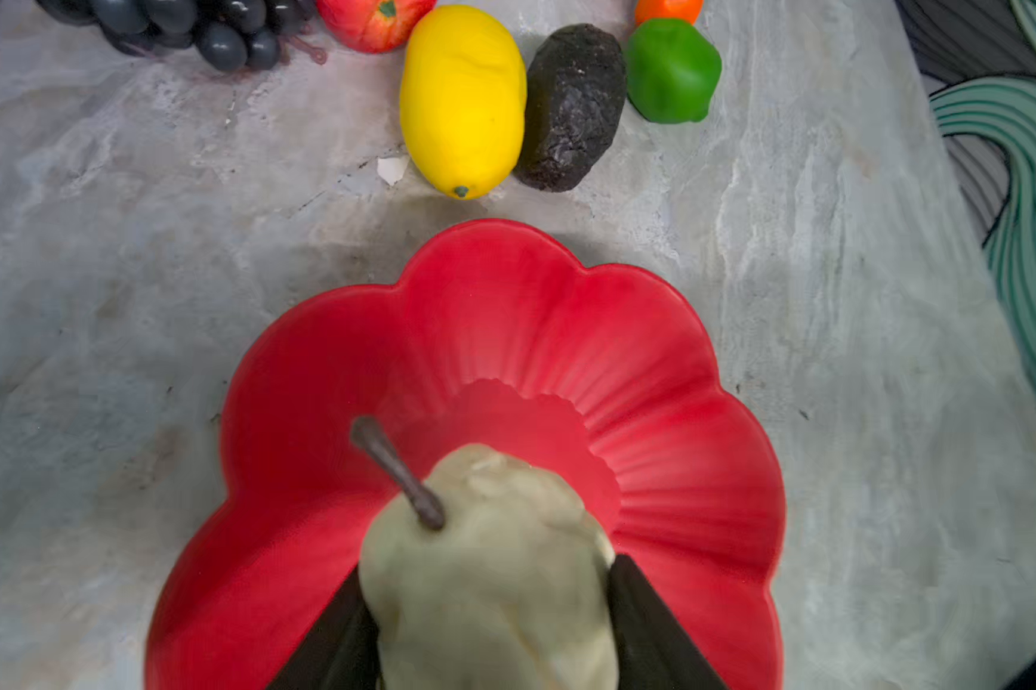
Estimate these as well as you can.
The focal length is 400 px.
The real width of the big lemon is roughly 6cm.
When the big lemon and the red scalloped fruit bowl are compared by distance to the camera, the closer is the big lemon.
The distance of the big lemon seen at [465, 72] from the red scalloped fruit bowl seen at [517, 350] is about 12cm.
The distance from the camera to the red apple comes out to 19cm.
